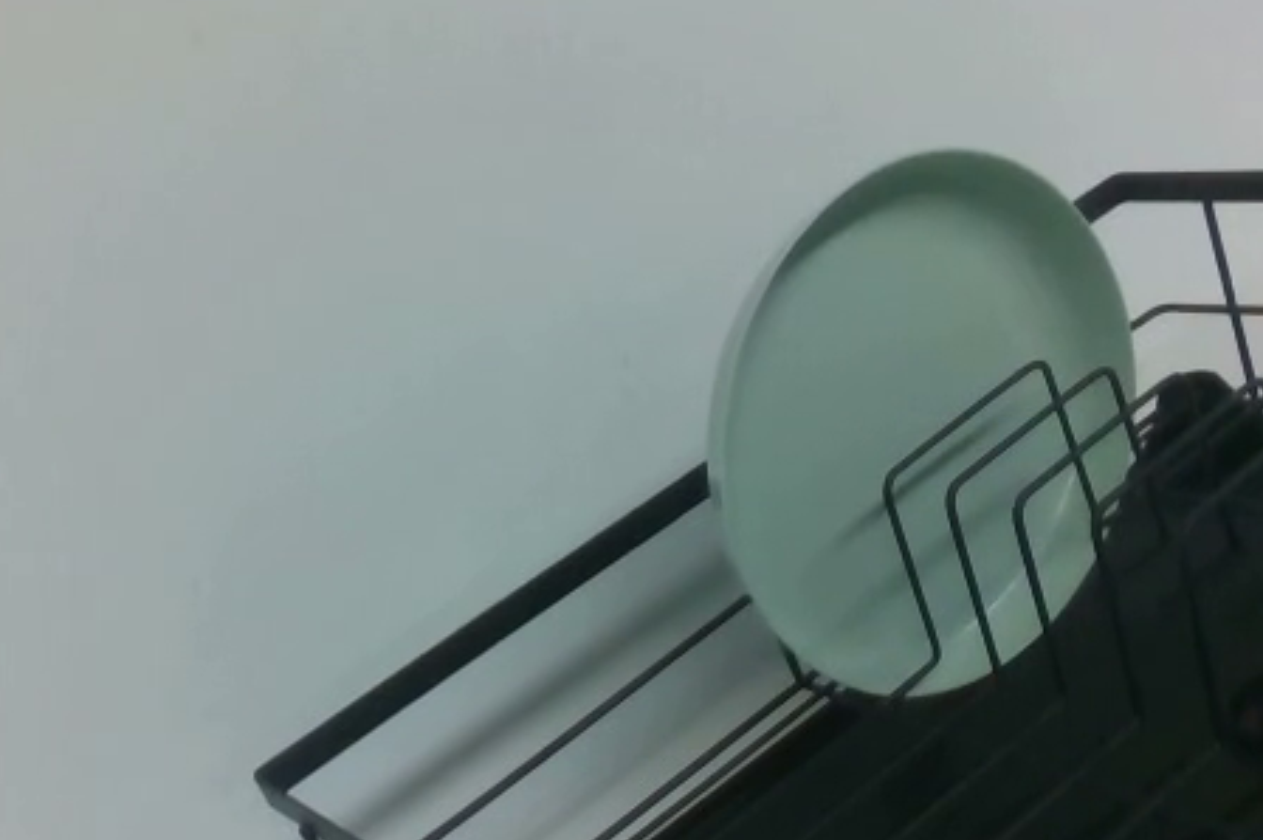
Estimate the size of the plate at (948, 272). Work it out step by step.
Physical span ≈ 18.2 cm
Edges: (817, 669), (1002, 161)
Span in the image = √((1002 - 817)² + (669 - 161)²) = 541 px
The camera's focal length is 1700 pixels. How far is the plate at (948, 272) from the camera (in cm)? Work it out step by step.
Distance from the camera = focal length · physical span / span in the image = 1700 · 18.2 / 541 = 57.2 cm
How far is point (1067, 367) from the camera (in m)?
0.622
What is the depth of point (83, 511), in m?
0.561
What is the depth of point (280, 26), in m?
0.556
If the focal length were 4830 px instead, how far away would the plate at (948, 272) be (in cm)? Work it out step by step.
Distance from the camera = focal length · physical span / span in the image = 4830 · 18.2 / 541 = 162.5 cm
